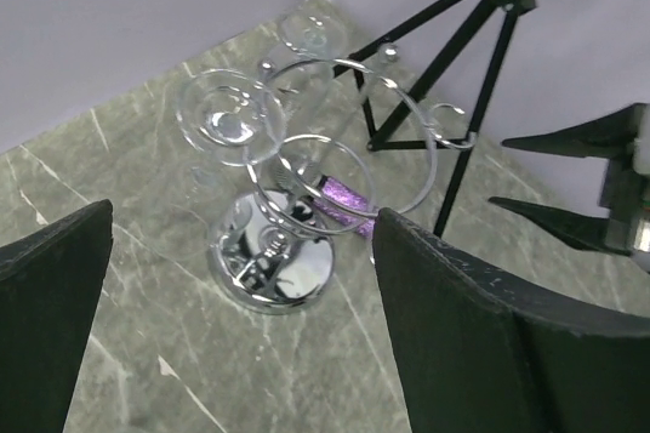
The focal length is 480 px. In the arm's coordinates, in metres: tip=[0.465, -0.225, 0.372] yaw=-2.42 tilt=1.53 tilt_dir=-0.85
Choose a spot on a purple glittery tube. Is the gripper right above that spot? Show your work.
Purple glittery tube: at (332, 187)
Going straight down, the gripper lands at: (148, 408)
Error right in the picture ≈ 0.174 m
Error up in the picture ≈ 0.242 m
Picture right, in the arm's axes = (cos(yaw), sin(yaw)) = (cos(-2.42), sin(-2.42)) = (-0.751, -0.661)
Picture up, in the arm's axes = (-sin(yaw), cos(yaw)) = (0.661, -0.751)
Move = error right × picture right + error up × picture up = 0.174 × (-0.751, -0.661) + 0.242 × (0.661, -0.751) = (0.029, -0.297) m
New position = tip + move = (0.465, -0.225) + (0.029, -0.297) = (0.494, -0.522) m
Distance to move = √(0.029² + (-0.297)²) = 0.298 m
Lined up (within 0.02 m)? 0.298 ≥ 0.02, so no
